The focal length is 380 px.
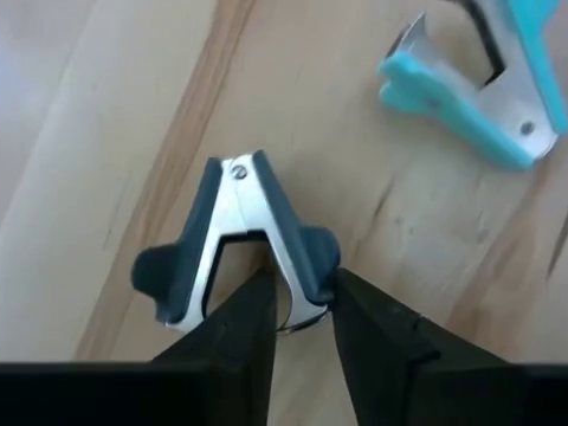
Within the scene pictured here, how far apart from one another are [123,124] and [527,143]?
0.129 m

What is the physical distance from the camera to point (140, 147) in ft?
0.439

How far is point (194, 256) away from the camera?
104 mm

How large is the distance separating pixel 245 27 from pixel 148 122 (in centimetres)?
4.7

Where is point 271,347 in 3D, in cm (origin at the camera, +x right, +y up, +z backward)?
(-0.3, -3.1, -8.7)

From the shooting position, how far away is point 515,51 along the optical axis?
0.106 m

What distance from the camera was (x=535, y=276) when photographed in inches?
4.68

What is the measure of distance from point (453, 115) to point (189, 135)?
0.084 meters

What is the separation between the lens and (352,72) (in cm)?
12.9

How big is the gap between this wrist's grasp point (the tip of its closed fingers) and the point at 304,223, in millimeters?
24

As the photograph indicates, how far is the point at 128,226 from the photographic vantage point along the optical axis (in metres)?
0.132

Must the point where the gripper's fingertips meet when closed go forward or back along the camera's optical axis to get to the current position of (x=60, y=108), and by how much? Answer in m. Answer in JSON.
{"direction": "forward", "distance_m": 0.028}

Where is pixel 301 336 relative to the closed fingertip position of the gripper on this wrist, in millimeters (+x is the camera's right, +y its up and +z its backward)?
(0, -20, -14)

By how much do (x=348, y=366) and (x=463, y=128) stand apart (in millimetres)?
74

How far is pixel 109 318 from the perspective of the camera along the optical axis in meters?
0.130

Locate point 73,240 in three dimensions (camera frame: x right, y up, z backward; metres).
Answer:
(-0.075, -0.010, -0.134)

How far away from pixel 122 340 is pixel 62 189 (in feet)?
0.191

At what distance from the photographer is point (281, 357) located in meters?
0.124

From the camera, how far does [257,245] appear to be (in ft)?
0.416

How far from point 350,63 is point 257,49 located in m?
0.032

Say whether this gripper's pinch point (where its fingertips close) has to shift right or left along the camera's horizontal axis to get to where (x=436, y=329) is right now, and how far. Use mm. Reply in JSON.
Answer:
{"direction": "right", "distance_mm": 21}

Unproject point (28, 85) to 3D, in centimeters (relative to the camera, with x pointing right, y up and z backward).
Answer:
(-9.6, 4.8, -14.0)
